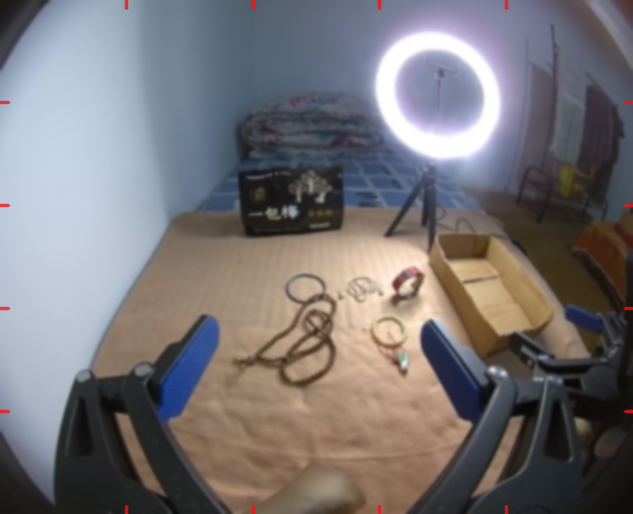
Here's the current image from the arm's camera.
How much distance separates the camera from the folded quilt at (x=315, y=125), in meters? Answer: 1.074
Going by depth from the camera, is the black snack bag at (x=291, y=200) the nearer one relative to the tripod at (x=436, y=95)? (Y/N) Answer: N
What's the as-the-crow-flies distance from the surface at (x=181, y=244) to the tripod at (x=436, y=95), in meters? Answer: 0.652
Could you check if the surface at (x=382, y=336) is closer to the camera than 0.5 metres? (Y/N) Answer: Y
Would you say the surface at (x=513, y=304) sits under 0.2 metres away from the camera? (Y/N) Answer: N
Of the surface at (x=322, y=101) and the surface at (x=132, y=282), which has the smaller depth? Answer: surface at (x=132, y=282)
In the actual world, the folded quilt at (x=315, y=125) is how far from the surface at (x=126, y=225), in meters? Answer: 0.953
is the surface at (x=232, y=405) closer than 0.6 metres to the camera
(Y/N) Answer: Y
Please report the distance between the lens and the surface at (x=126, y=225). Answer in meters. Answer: 0.409
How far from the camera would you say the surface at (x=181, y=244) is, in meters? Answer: 0.534
